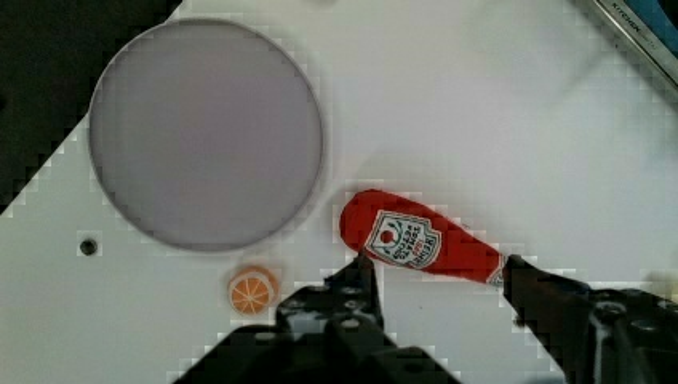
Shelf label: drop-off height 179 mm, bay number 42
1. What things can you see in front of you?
A round grey plate, a red bottle, a small orange slice and part of a blue-and-silver object
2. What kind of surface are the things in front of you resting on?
They are resting on a plain white surface.
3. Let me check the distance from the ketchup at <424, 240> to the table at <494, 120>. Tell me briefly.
roughly 16.0 centimetres
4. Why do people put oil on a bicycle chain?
Oil reduces friction and helps keep the chain from rusting.
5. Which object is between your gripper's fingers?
The red bottle with a label
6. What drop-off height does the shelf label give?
179 mm
